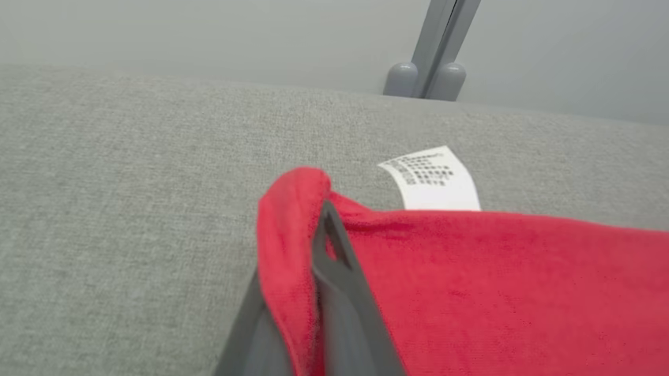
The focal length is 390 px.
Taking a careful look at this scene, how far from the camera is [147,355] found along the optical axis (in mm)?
120

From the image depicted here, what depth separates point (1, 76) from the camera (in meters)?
0.224

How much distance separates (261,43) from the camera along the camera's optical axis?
51.3 centimetres

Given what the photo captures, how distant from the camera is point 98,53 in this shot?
0.532m

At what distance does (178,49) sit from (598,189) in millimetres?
513

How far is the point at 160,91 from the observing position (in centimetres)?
22.9

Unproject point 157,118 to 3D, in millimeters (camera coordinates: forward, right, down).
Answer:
(208, -97, -38)

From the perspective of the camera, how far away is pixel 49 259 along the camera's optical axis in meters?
0.138

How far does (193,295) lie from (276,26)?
1.436ft

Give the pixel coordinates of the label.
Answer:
(430, 180)

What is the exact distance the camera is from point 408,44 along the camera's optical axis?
1.678 feet

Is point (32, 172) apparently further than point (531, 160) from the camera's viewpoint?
No

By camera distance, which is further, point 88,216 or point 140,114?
point 140,114

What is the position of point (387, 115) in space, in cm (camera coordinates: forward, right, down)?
(24.4, 3.3, -4.6)

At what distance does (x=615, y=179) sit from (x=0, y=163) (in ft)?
1.047

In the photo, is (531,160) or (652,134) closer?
(531,160)

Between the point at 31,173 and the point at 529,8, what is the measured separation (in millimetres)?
549

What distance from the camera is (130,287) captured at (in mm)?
135
